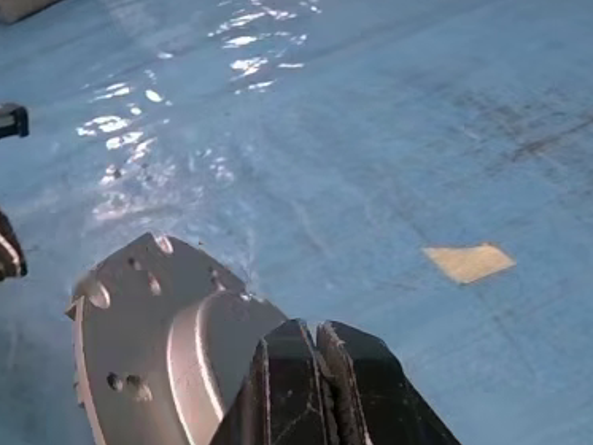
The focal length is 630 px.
Q: Need to know the nearer one: the spot at (x=550, y=129) or the spot at (x=383, y=326).
A: The spot at (x=383, y=326).
Q: distance from camera to the spot at (x=577, y=326)? Answer in cm. A rough figure will do. Don't use digits.
A: Twenty-two centimetres.
Q: nearer the camera? the spot at (x=88, y=379) or the spot at (x=280, y=48)
A: The spot at (x=88, y=379).
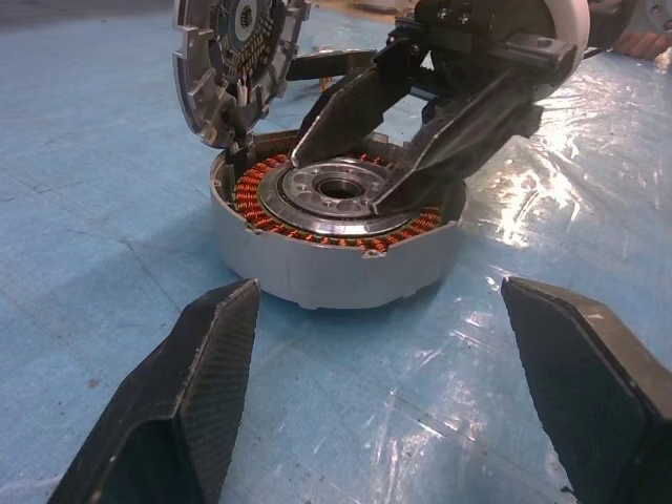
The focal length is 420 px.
Q: Need to know the nearer one: the spot at (x=387, y=389) or the spot at (x=243, y=70).
A: The spot at (x=387, y=389).
Q: distance from camera to the spot at (x=376, y=379)? Answer in cm. A rough figure will do. Don't use digits.
A: Thirteen centimetres.
Q: nearer the camera? the spot at (x=541, y=60) or the spot at (x=77, y=119)
A: The spot at (x=541, y=60).
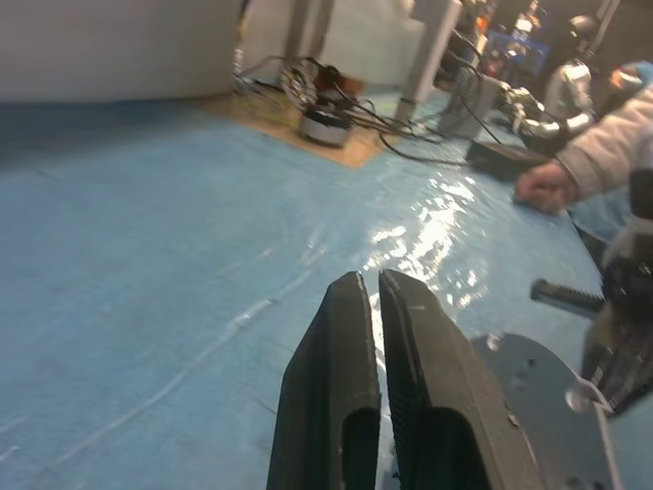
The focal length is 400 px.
Q: Need to know the nearer one: the spot at (x=173, y=407) or the spot at (x=271, y=208).
A: The spot at (x=173, y=407).
Q: distance from camera to the spot at (x=350, y=93)? Answer in cm. A rough figure will do. Don't use digits.
A: Eighty-five centimetres.
Q: nearer the camera? the spot at (x=158, y=378) or the spot at (x=247, y=309)
A: The spot at (x=158, y=378).
